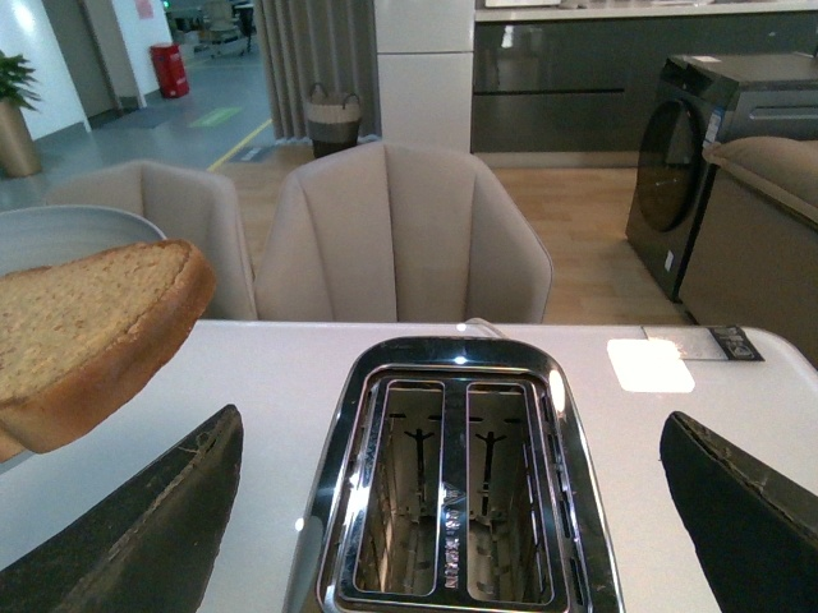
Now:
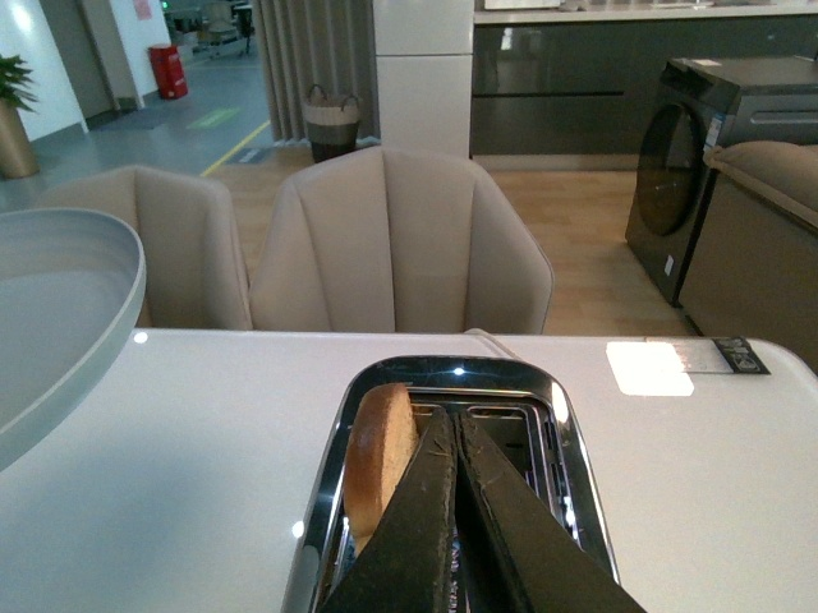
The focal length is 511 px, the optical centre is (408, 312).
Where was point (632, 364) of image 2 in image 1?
[628, 350]
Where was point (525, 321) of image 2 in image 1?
[525, 312]
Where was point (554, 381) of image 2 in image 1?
[551, 359]
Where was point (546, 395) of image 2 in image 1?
[543, 372]
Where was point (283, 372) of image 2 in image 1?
[287, 360]
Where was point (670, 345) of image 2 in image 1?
[666, 333]
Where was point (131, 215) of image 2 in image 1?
[138, 209]
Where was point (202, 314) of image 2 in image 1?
[208, 304]
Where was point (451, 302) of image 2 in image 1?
[452, 294]
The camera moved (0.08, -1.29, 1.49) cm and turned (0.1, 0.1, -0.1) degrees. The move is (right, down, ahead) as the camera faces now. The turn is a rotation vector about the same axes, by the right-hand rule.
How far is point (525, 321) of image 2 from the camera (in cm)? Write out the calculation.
Match in image 1: (525, 312)
Lens distortion: small
Corrected for the turn = (525, 312) rotated by (-0.1, -0.1, 0.1) degrees = (524, 313)
Parallax in y = 313 − 321 = -8 px, too small to triangulate
Depth by eye ≈ 87.6 cm
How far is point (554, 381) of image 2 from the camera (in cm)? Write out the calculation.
Match in image 1: (551, 359)
Lens distortion: small
Corrected for the turn = (551, 359) rotated by (-0.1, -0.1, 0.1) degrees = (550, 360)
Parallax in y = 360 − 381 = -21 px
Pixels from centre = 360 − 312 = 48 px
Depth = (focal length × move down − pixels from centre × move ahead) ÷ parallax = (511 × (-1.29) − 48 × 1.49) ÷ (-21) = (-659.19 − 71.52) ÷ (-21) = -730.71 ÷ (-21) = 34.8 cm
